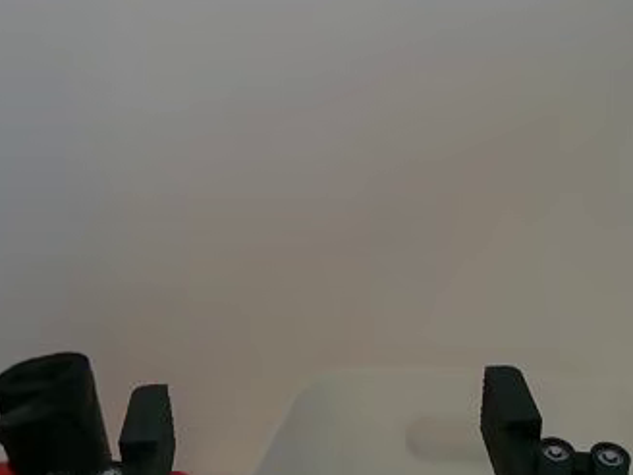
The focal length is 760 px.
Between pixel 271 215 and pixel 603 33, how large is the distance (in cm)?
22.3

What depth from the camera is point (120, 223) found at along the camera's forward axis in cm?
50.9

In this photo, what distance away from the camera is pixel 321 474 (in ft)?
1.479

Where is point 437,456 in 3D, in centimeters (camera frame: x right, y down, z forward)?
(6.9, 12.5, 45.2)

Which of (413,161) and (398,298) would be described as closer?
(413,161)

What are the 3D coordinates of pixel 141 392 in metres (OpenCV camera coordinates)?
(-0.036, 0.032, 0.159)

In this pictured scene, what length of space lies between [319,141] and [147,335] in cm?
18.6

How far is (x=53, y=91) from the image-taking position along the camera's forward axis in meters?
0.489

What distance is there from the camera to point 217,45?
45.7 cm

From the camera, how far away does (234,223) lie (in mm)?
492

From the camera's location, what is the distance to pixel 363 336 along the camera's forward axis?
0.498m

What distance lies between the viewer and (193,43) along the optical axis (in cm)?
45.9

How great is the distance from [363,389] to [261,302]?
0.094 m

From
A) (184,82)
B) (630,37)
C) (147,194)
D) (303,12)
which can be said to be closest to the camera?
(630,37)

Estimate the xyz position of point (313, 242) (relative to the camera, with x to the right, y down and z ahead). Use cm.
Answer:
(-0.2, 0.2, 48.5)

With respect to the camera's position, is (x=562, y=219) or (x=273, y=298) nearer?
(x=562, y=219)

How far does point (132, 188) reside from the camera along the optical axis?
0.499 m

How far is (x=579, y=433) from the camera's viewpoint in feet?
1.388

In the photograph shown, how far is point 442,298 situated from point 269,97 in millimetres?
164

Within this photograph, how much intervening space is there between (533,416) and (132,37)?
1.271 feet

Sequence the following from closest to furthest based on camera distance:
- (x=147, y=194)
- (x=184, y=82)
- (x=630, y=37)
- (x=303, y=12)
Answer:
(x=630, y=37) → (x=303, y=12) → (x=184, y=82) → (x=147, y=194)

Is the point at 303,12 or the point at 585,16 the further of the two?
the point at 303,12

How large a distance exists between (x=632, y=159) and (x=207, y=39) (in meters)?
0.258
